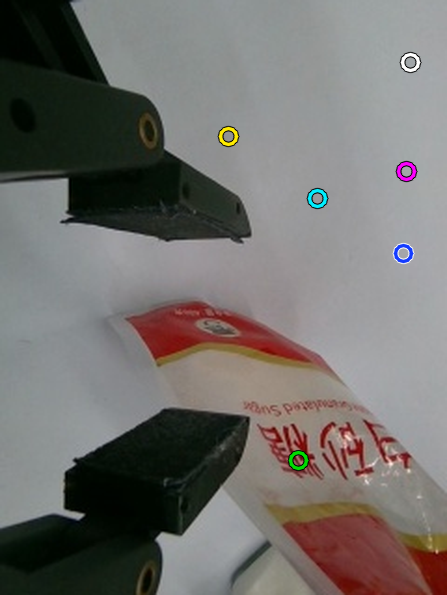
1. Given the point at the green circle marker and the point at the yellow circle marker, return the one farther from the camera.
the point at the yellow circle marker
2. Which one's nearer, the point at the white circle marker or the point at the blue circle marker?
the point at the white circle marker
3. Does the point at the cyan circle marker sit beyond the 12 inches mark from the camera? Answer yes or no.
no
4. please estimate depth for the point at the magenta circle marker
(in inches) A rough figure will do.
about 10 inches
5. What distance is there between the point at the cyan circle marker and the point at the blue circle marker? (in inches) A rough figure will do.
about 4 inches
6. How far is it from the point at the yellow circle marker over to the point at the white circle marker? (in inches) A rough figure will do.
about 5 inches
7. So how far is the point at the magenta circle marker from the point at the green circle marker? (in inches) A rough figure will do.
about 8 inches
